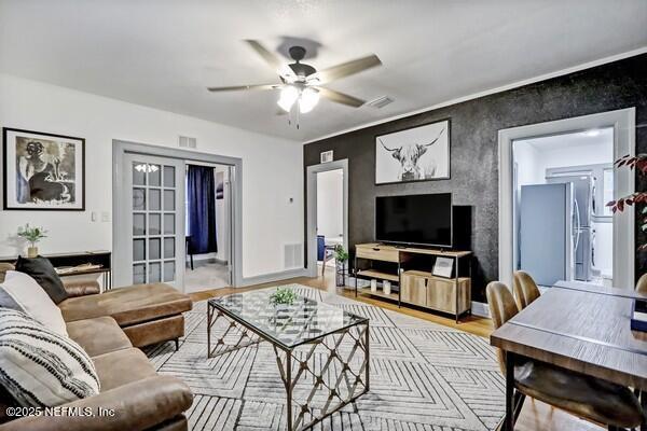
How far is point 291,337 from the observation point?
181 centimetres

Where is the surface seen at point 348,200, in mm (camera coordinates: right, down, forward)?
(437, -251, 5176)

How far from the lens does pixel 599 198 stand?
18.3 feet

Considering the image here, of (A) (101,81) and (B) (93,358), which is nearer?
(B) (93,358)

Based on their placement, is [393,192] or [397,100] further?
[393,192]

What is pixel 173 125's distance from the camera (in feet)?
14.2

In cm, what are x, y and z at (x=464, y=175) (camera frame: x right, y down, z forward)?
(176, -51, 375)

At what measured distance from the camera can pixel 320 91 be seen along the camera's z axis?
2.64 metres

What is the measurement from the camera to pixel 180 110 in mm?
4184

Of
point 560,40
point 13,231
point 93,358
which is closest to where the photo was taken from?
point 93,358

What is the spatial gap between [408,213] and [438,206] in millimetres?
445

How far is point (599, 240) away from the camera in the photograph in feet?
18.3

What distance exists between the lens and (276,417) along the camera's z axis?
1810mm

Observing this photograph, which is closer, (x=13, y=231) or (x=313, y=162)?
(x=13, y=231)

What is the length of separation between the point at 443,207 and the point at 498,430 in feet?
8.20

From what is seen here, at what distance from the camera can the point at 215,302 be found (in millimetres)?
2537

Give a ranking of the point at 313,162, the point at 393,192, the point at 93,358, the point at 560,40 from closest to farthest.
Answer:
the point at 93,358
the point at 560,40
the point at 393,192
the point at 313,162

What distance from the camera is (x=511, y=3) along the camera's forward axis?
203cm

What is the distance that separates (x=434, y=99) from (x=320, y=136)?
2.31m

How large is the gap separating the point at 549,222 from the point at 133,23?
5.98m

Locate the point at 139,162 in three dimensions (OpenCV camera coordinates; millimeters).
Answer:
(-2546, -739, 4156)

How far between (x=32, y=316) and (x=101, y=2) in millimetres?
2004

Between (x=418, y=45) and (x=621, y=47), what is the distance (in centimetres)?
174
